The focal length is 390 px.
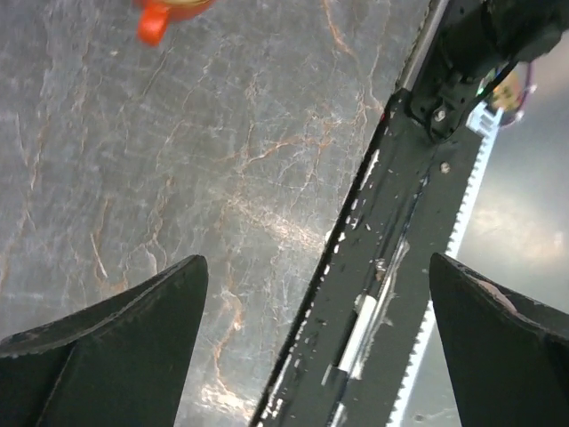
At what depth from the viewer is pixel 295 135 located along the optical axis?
349 millimetres

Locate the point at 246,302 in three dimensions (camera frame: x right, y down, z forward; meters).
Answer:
(-0.030, 0.073, 0.319)

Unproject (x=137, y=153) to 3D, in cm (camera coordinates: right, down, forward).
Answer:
(-11.3, -4.6, 30.8)

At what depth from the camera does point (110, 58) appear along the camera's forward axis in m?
0.311

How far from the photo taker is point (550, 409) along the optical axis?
0.066m

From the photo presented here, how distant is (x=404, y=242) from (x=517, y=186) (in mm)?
173

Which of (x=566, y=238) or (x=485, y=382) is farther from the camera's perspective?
(x=566, y=238)

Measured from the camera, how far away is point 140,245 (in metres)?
0.301

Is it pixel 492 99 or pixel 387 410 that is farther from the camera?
pixel 492 99

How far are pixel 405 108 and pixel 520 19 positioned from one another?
4.85 inches

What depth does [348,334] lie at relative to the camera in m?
0.339

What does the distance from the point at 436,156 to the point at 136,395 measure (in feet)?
1.200

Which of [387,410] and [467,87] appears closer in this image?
[387,410]

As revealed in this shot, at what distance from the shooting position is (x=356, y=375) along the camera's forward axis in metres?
0.335

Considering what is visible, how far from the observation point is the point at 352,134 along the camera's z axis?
0.366 metres

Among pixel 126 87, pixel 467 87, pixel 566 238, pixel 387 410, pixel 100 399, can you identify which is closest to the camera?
pixel 100 399

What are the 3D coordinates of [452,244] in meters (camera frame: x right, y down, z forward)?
(0.174, 0.032, 0.382)

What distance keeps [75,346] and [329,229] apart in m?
0.284

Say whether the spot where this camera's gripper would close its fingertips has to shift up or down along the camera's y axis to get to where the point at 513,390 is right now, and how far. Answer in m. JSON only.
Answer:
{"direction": "down", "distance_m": 0.020}

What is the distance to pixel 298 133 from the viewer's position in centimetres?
35.0

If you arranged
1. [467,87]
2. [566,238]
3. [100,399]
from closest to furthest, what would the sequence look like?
[100,399], [467,87], [566,238]

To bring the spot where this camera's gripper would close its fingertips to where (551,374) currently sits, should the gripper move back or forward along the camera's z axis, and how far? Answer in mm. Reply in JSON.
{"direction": "back", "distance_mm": 83}

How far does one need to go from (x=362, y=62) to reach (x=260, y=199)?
0.579 ft

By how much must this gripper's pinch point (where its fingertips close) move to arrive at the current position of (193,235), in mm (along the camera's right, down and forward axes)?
(-84, -2, 164)

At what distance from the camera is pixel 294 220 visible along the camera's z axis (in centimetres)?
33.9

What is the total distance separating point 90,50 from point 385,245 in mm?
295

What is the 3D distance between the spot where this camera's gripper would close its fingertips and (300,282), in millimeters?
189
